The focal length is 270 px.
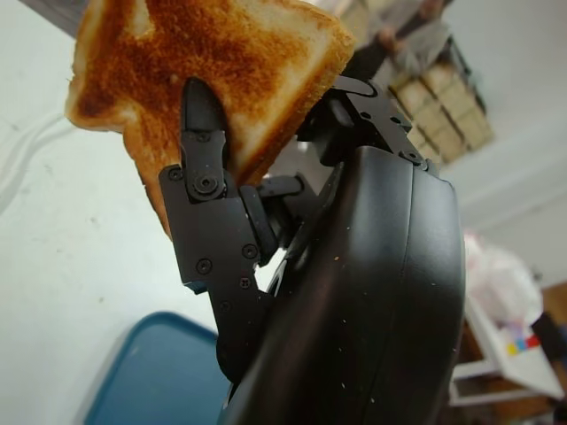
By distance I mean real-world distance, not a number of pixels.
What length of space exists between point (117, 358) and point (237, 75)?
0.831 feet

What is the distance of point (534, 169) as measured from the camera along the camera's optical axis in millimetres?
3205

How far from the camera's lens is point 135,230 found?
28.8 centimetres

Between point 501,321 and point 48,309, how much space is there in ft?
5.738

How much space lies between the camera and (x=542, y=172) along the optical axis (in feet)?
10.502

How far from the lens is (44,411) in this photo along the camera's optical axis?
18.1 cm

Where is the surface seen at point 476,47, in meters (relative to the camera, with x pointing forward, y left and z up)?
(2.723, -2.106, 1.678)

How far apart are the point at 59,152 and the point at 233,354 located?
31.3 centimetres

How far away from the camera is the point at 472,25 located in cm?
260.3

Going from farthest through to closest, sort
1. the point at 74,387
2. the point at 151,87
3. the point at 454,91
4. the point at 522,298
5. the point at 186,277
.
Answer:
the point at 454,91
the point at 522,298
the point at 74,387
the point at 151,87
the point at 186,277

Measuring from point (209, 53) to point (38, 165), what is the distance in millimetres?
267

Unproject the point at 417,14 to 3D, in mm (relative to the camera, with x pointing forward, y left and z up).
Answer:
(2081, -1137, 1536)

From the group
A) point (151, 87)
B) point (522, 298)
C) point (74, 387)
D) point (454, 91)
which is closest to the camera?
point (151, 87)

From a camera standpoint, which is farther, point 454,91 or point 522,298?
point 454,91

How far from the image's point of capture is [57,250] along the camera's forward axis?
23.4cm

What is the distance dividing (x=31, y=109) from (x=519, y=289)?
1744mm

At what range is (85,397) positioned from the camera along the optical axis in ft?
0.658

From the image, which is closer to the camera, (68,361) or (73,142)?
(68,361)

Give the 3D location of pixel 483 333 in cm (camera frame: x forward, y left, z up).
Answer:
(120.5, -96.0, -57.6)

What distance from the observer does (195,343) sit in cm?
27.3

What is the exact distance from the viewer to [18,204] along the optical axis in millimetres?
230

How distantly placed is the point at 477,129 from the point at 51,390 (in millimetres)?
3967

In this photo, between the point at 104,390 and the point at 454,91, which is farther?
the point at 454,91
